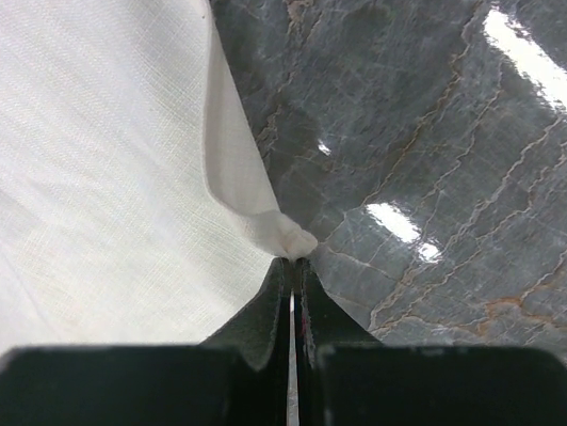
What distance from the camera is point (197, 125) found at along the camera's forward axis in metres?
0.16

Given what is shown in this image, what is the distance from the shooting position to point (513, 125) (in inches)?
5.11

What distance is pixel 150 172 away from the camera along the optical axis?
0.18 m

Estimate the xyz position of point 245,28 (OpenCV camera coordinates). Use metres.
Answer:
(-0.013, -0.062, 0.140)

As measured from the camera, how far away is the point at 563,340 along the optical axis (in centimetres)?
16.4

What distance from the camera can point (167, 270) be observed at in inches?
8.34

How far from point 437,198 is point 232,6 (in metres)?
0.10

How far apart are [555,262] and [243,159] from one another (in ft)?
0.41

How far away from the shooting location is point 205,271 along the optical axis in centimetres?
20.5

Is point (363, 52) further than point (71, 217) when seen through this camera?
No

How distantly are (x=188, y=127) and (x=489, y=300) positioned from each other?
0.14 m

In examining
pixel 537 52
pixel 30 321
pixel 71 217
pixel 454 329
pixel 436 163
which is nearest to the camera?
pixel 537 52

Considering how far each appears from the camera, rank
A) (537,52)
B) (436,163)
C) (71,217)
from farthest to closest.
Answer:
(71,217) > (436,163) > (537,52)

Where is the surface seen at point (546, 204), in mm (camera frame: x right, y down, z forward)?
(91, -3, 139)

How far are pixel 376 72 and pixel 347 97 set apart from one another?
0.50 inches

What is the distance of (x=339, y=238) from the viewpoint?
17.1 centimetres

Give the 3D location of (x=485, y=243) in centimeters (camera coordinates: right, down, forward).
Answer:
(7.6, 1.2, 15.3)

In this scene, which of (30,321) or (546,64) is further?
(30,321)

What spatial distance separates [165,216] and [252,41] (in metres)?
0.09

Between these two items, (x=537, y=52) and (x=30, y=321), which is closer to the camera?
(x=537, y=52)

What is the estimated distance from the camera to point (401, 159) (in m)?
0.15

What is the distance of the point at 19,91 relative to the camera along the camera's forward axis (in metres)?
0.18

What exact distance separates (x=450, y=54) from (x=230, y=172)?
9.1 centimetres
